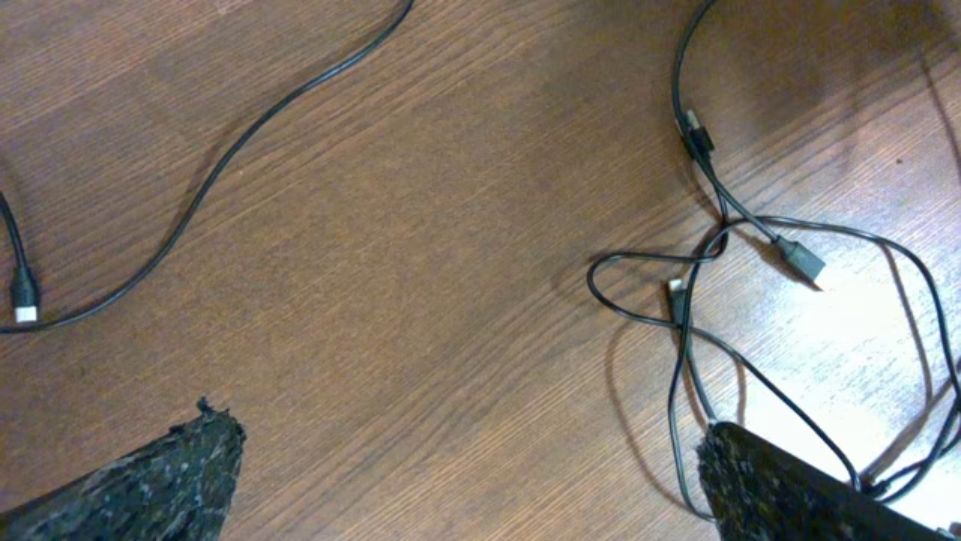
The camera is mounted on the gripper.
In this image, the plug at pixel (24, 292) sits on the gripper's left.
For the fingertips to be even with the plug at pixel (24, 292), the arm must advance 151mm.
